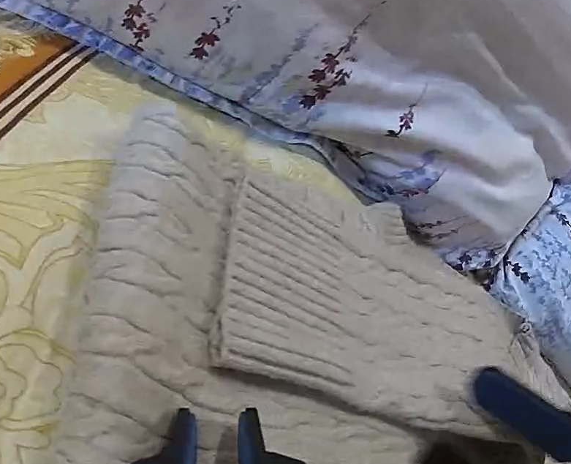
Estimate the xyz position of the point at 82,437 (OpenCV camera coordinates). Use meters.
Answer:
(-0.051, 0.051, 0.096)

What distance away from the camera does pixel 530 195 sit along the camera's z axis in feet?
1.05

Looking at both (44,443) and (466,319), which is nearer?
(44,443)

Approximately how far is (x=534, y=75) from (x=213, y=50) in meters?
0.21

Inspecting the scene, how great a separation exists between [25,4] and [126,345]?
212 mm

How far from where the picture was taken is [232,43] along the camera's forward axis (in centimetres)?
21.9

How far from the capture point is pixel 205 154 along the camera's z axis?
0.18 m

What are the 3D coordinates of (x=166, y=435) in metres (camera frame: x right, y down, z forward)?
(-0.031, 0.053, 0.107)

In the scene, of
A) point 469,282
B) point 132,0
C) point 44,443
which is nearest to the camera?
point 44,443

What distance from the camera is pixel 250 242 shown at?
0.17m

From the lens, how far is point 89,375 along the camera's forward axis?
0.350 feet

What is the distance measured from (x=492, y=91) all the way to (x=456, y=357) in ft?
0.57

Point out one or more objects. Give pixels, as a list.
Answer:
- cream cable-knit sweater (159, 275)

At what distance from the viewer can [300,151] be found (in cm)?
27.5

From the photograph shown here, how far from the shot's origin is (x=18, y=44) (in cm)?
19.0

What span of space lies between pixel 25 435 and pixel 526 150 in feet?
1.13

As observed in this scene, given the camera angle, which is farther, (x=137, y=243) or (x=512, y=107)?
(x=512, y=107)

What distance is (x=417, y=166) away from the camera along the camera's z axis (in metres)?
0.28
